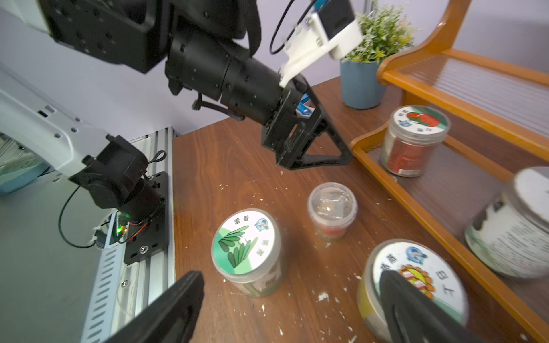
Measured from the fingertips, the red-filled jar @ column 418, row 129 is 314 mm away.
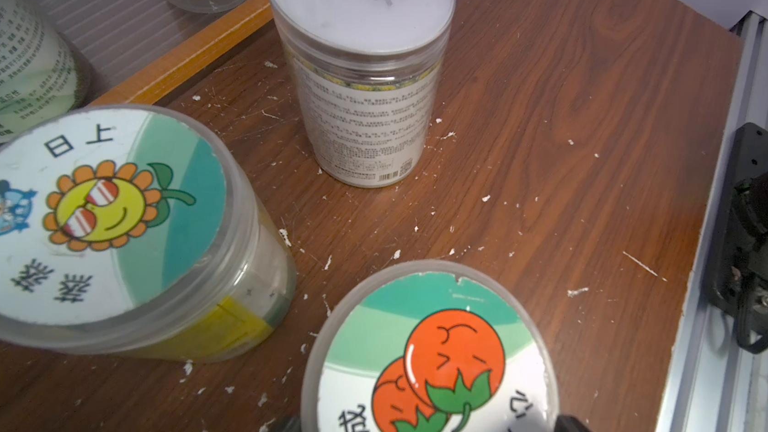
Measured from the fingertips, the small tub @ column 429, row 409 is 5 mm away.
